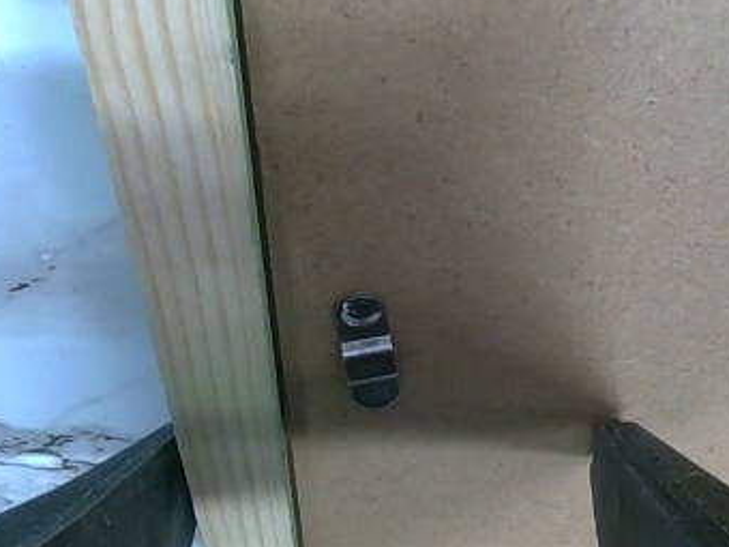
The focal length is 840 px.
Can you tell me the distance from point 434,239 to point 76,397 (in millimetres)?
67

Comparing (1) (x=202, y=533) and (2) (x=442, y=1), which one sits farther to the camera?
(1) (x=202, y=533)

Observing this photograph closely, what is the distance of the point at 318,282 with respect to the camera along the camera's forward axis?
0.125 meters

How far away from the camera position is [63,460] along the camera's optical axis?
0.501 ft

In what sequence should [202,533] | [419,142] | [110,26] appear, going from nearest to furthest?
[110,26] → [419,142] → [202,533]

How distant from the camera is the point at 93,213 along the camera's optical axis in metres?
0.123

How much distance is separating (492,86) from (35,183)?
0.207ft

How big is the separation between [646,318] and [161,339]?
0.249 feet

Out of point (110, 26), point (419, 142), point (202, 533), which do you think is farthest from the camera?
point (202, 533)

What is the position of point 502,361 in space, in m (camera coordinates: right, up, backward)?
(0.023, -0.015, -0.137)

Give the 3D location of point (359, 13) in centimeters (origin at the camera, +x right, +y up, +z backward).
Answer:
(0.0, 3.1, -10.4)

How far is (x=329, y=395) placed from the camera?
5.40 inches

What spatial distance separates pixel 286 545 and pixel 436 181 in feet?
0.230

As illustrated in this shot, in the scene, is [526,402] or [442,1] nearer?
[442,1]

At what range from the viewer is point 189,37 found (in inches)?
3.66

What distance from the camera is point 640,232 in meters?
0.125

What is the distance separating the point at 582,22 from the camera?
4.20 inches

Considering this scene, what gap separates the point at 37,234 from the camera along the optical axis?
12.4cm

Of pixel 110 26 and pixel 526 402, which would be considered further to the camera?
pixel 526 402

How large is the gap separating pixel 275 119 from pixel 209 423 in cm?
4.6

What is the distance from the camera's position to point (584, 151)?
0.117m

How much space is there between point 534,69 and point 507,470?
0.248 feet

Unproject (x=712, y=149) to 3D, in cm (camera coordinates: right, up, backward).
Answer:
(5.0, 1.8, -11.9)
